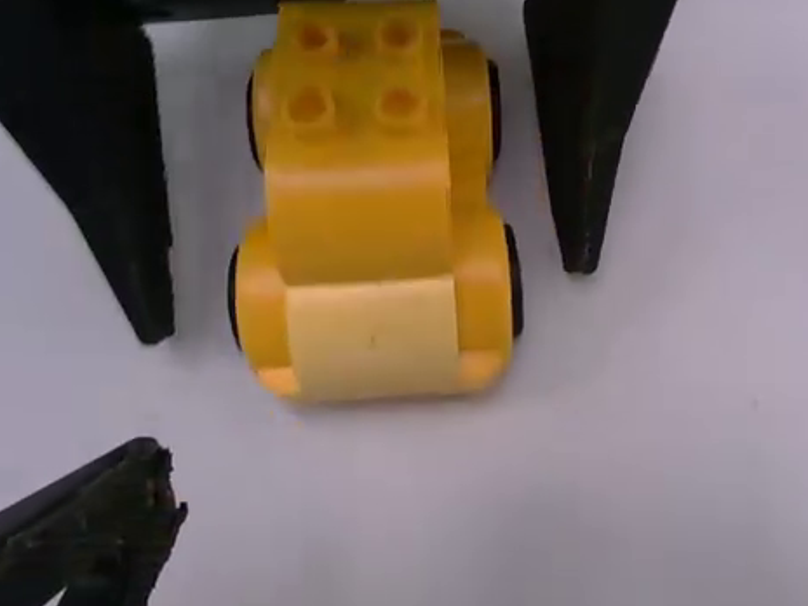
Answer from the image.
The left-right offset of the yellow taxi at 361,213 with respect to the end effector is 2.6 cm to the left.
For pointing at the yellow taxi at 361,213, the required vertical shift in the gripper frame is up.
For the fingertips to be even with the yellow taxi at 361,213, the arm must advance 4.2 cm.
